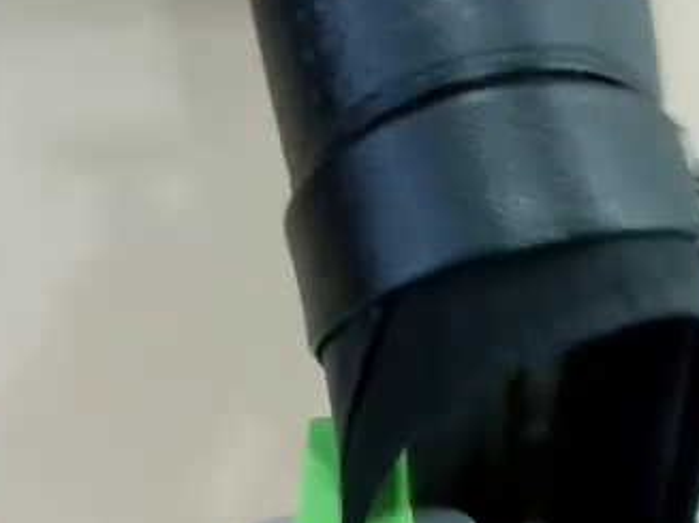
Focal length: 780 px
Prompt: what is distance of the surface at <88, 195> to the camera
Give it in inches. Tell me briefly.
Response: Its depth is about 15.1 inches.

Prompt: Report the depth difference of the surface at <249, 477> with respect to the surface at <578, 203>. Give it in inches. Tell me briefly.
Response: Approximately 12.3 inches.

Prompt: Depth estimate for the surface at <52, 195>, please. Give it in inches. Tell me briefly.
Response: It's roughly 14.9 inches from the lens.

Prompt: What is the distance between the camera and the surface at <65, 489> (inches)? Tell me briefly.
Response: That's 15.3 inches.

